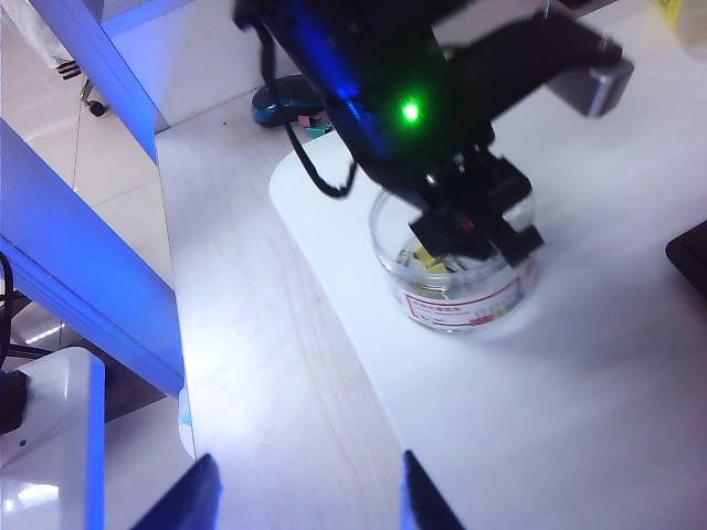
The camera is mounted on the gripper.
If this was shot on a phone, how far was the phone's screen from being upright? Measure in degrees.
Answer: 51
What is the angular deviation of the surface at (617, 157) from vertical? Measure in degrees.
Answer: 90
